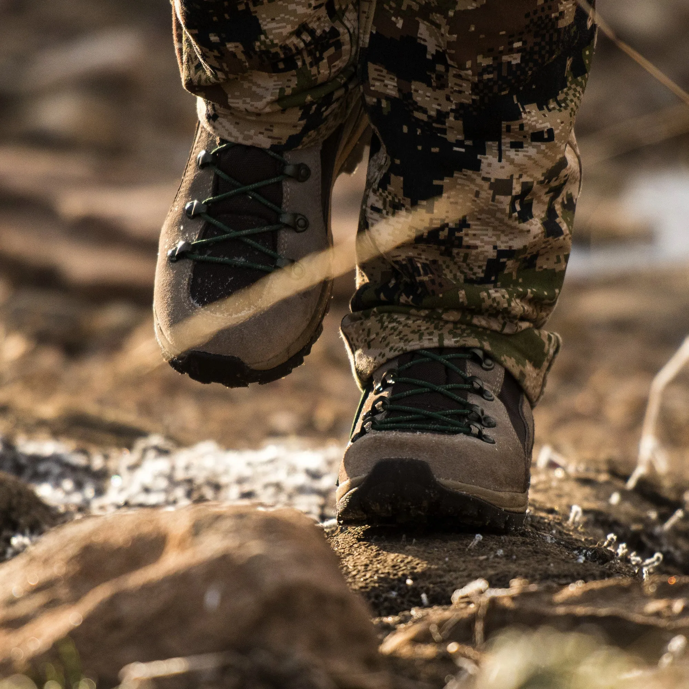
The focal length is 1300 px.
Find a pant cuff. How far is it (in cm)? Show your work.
Pixel: (438, 331)
Endpoints: (341, 331), (554, 356)
Apparent size = √((554 − 341)² + (356 − 331)²) = 214 px
Physical size ≈ 13.9 cm
Distance from the camera = focal length × physical size / apparent size = 1300 × 13.9 / 214 = 84.4 cm
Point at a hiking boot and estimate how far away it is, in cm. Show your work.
Pixel: (240, 250)
Endpoints: (209, 381), (271, 151)
Apparent size = √((271 − 209)² + (381 − 151)²) = 238 px
Physical size ≈ 15.9 cm
Distance from the camera = focal length × physical size / apparent size = 1300 × 15.9 / 238 = 86.8 cm
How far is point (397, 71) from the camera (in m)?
0.800
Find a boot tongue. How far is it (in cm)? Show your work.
Pixel: (430, 377)
Endpoints: (392, 390), (465, 370)
Apparent size = √((465 − 392)² + (390 − 370)²) = 76 px
Physical size ≈ 4.8 cm
Distance from the camera = focal length × physical size / apparent size = 1300 × 4.8 / 76 = 82.1 cm
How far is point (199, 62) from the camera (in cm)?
82.9
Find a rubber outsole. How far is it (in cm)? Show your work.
Pixel: (419, 500)
Endpoints: (350, 490), (523, 516)
Apparent size = √((523 − 350)² + (516 − 490)²) = 175 px
Physical size ≈ 10.4 cm
Distance from the camera = focal length × physical size / apparent size = 1300 × 10.4 / 175 = 77.3 cm
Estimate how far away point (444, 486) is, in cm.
76.7
